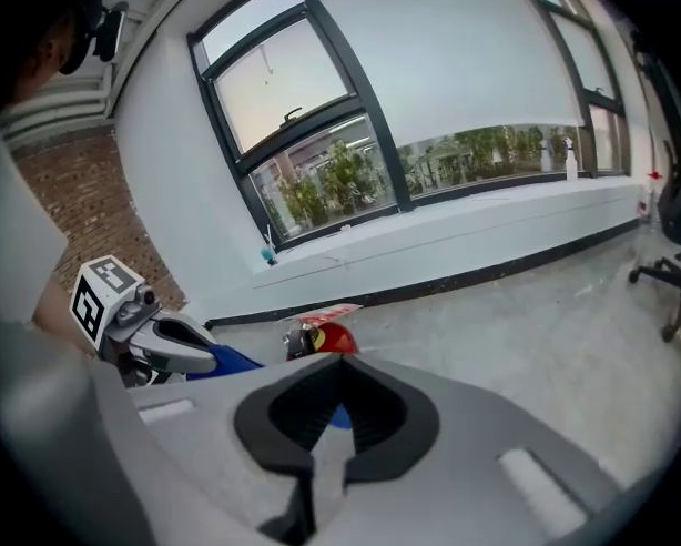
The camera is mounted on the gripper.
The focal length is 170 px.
**Question:** Find the depth of pixel (x=237, y=142). [millimetres]
**Answer:** 851

**Question:** Find the depth of pixel (x=345, y=200). [millimetres]
**Answer:** 990

**Question:** Find the depth of pixel (x=461, y=143). [millimetres]
**Answer:** 669

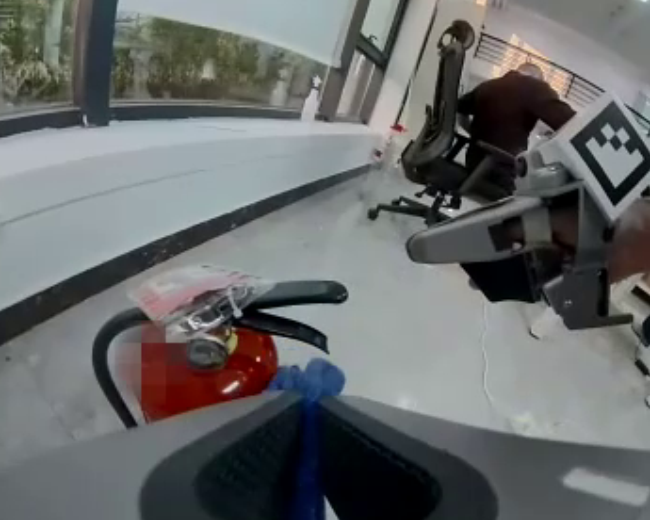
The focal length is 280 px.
**Question:** Find the depth of pixel (x=496, y=44). [millimetres]
**Answer:** 3631

**Question:** Find the depth of pixel (x=526, y=196). [millimetres]
**Answer:** 190

**Question:** Find the depth of pixel (x=381, y=31). [millimetres]
**Answer:** 2097

